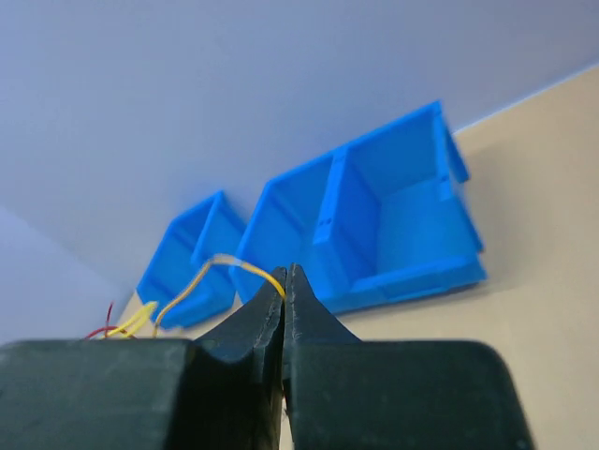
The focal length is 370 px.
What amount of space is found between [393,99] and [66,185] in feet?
2.205

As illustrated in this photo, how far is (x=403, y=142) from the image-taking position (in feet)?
1.750

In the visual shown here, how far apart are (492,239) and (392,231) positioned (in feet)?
0.458

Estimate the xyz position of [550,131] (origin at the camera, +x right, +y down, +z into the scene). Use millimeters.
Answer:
(330, -127, 484)

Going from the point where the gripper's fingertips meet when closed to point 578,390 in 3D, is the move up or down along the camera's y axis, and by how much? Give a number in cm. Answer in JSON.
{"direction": "down", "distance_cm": 10.7}

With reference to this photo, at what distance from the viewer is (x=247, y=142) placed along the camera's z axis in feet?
2.187

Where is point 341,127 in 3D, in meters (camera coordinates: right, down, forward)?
(0.068, -0.169, 0.629)

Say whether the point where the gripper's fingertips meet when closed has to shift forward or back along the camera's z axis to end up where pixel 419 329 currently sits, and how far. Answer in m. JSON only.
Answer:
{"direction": "forward", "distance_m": 0.250}

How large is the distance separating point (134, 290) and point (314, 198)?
62.4 centimetres

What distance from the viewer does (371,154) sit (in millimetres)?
555

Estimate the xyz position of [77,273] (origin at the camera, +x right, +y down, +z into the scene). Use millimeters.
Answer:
(-559, 114, 913)

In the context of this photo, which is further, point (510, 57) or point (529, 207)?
point (510, 57)

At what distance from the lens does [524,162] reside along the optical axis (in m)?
0.474

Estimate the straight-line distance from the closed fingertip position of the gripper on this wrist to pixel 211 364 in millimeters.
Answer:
109

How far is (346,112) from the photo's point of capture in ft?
2.002

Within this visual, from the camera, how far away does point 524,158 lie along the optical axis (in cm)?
47.8

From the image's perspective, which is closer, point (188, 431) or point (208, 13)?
point (188, 431)

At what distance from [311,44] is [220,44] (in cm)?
13.9

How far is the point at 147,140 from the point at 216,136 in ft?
0.440

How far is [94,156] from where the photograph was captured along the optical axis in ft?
2.340

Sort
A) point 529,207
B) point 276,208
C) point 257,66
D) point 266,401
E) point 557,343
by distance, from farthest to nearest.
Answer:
1. point 276,208
2. point 257,66
3. point 529,207
4. point 557,343
5. point 266,401

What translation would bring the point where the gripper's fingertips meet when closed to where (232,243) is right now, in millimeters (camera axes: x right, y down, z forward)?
(-128, 11, 570)

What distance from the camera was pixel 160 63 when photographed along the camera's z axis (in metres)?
0.586

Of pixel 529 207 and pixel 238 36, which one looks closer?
pixel 529 207

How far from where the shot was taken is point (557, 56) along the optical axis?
525 mm

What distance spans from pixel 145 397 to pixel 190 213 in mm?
775

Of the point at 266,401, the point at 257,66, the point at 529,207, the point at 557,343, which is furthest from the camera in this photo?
the point at 257,66
